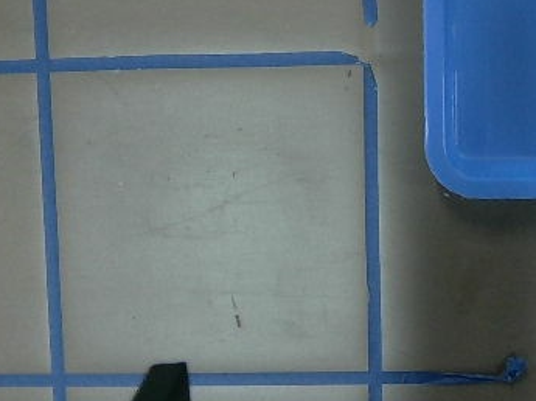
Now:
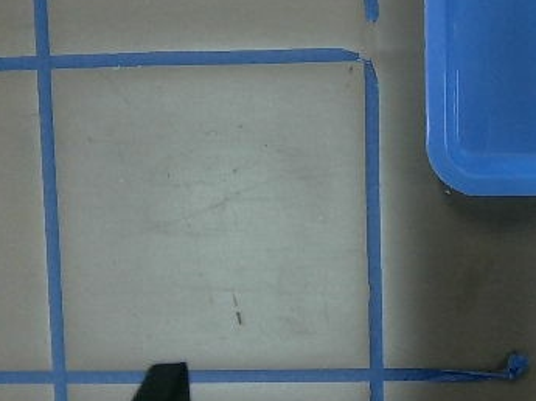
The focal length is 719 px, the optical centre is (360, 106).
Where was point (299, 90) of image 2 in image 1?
[298, 93]
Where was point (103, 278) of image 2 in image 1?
[102, 281]
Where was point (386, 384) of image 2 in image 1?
[384, 387]
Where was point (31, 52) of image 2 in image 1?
[30, 55]
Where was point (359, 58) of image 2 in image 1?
[358, 61]
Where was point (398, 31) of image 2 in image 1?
[397, 34]
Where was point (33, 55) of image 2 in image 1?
[32, 58]
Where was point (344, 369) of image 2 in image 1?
[342, 372]
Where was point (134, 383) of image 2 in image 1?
[133, 386]
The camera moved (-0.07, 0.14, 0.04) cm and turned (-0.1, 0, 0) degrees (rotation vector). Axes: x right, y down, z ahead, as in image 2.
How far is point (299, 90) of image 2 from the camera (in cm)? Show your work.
Match in image 1: (298, 93)
Lens distortion: small
With the camera's turn undone = (298, 93) rotated by (0.1, 0, 0) degrees = (298, 92)
Disparity in y = 92 − 90 = 2 px, too small to triangulate
Depth ≈ 53.2 cm
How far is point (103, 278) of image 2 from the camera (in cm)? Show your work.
Match in image 1: (102, 281)
Lens distortion: small
With the camera's turn undone = (102, 281) rotated by (0.1, 0, 0) degrees = (102, 280)
Disparity in y = 280 − 278 = 2 px, too small to triangulate
Depth ≈ 54.9 cm
